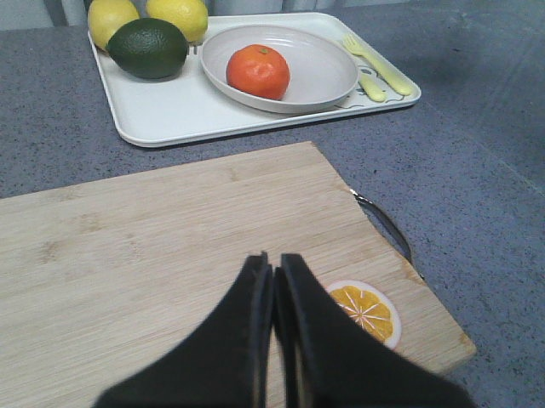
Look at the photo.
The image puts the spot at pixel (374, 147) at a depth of 18.1 in.
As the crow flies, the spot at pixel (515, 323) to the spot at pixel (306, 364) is 12.4 in.
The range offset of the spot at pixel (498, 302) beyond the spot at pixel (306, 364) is 10.3 in.
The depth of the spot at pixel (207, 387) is 2.4 in.
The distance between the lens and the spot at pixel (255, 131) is 17.9 in.
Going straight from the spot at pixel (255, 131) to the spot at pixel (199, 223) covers 6.2 in.
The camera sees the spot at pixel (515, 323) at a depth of 12.6 in.
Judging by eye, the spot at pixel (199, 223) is 13.1 in from the camera.
